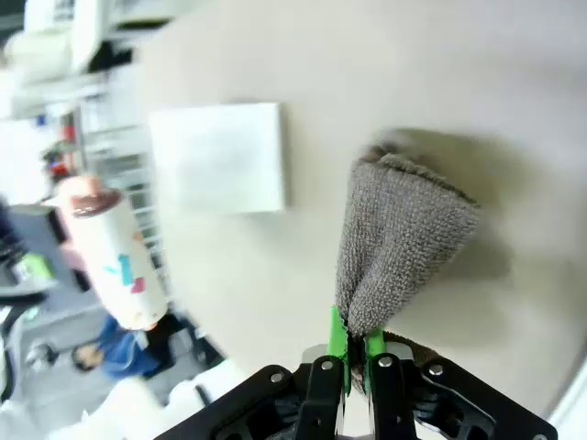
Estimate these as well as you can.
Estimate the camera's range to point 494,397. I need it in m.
0.073 m

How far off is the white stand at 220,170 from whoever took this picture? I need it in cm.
29.9 cm

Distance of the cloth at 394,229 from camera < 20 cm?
yes

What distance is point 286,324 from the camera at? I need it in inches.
15.5 in

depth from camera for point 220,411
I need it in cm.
8.2 cm

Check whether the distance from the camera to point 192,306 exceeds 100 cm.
no

